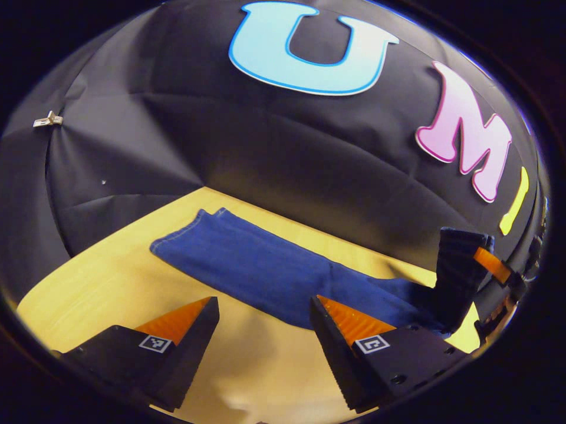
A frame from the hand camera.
**Looking at this photo, what's the depth of point x=225, y=151? A rough figure will do.**
41 centimeters

**Please tell me the depth of point x=198, y=271 as seen from the camera. A rough figure will do.**
26 centimeters

**Depth to point x=178, y=99, please. A rough figure will do.**
32 centimeters

**How far into the scene is point x=115, y=159, counting from the camera? A rough figure will do.**
34 centimeters

**the depth at point x=247, y=335? A rough figure will do.**
20 centimeters

**Find the distance between point x=198, y=271 and point x=178, y=99. A rough figure will do.**
44 centimeters

**What distance separates point x=153, y=102 from the camera? A rough figure will do.**
33 centimeters

**What is the distance between point x=153, y=102 and point x=247, y=335, measured point to point? A rough figure will do.**
61 centimeters

